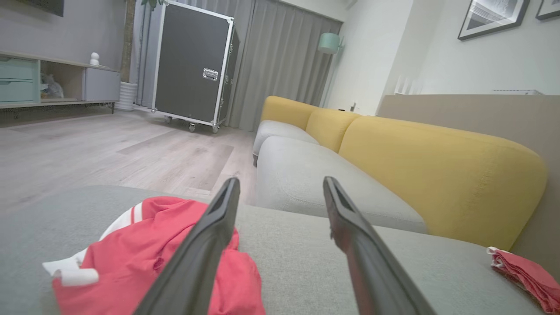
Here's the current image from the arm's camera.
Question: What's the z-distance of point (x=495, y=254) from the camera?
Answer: The depth is 17 inches.

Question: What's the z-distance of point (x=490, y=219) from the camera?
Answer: The depth is 27 inches.

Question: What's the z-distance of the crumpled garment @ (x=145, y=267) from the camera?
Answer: The depth is 7 inches.

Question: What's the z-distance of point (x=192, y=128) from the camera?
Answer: The depth is 99 inches.

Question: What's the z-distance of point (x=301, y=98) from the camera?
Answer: The depth is 141 inches.

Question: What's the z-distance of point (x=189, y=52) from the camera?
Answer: The depth is 89 inches.

